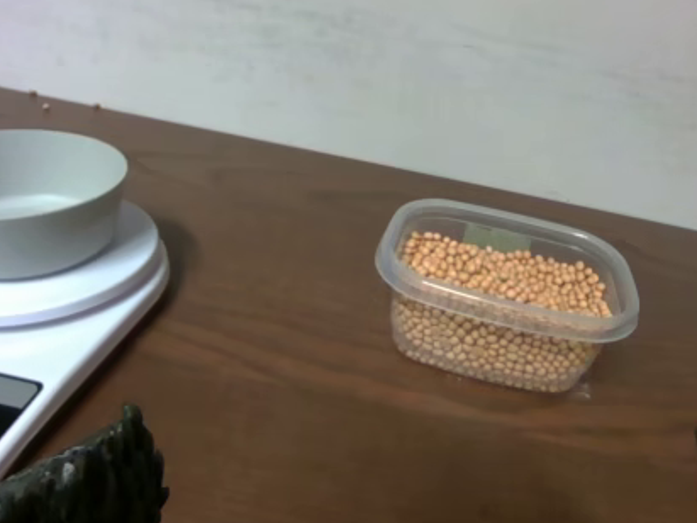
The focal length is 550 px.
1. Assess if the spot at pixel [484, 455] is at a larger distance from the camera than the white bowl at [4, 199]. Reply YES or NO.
NO
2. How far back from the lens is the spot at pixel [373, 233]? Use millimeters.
roughly 482 millimeters
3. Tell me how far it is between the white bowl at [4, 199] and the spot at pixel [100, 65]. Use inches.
roughly 12.1 inches
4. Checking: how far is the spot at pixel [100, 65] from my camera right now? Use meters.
roughly 0.631 meters
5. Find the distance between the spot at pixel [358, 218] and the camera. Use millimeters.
roughly 503 millimeters
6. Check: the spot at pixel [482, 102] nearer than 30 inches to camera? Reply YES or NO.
YES
